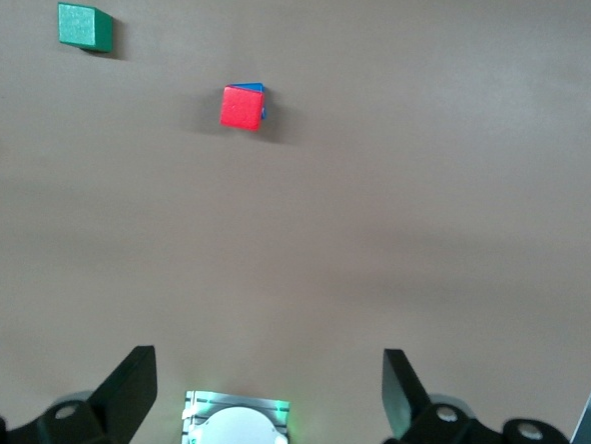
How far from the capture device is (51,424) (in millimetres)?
102

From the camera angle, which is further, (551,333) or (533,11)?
(551,333)

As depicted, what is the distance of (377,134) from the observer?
0.600m

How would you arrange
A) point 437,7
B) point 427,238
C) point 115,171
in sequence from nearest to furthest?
1. point 437,7
2. point 115,171
3. point 427,238

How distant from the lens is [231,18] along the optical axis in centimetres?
55.0

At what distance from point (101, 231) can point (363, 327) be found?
0.478 m

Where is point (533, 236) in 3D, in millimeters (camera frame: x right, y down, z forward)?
(408, 25, 653)

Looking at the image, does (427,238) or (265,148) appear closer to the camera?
(265,148)

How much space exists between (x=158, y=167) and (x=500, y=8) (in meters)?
0.567

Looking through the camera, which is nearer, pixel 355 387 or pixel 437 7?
pixel 437 7

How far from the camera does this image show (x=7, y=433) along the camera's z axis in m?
0.104

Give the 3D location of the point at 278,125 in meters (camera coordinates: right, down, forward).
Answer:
(-0.027, -0.148, 0.593)

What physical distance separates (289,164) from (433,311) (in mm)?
367

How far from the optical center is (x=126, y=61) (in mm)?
563

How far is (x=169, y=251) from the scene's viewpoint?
2.123 ft

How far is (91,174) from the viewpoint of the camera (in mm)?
608

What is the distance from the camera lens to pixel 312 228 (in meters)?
0.641

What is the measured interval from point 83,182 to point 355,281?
1.556 ft

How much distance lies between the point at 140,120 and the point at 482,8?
53.5 centimetres

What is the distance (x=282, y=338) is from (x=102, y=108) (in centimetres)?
48.0

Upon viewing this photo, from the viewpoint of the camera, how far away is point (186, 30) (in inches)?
21.79

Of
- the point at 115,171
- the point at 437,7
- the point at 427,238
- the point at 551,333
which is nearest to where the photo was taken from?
the point at 437,7

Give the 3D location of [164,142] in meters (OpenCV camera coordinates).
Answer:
(-0.203, -0.123, 0.597)
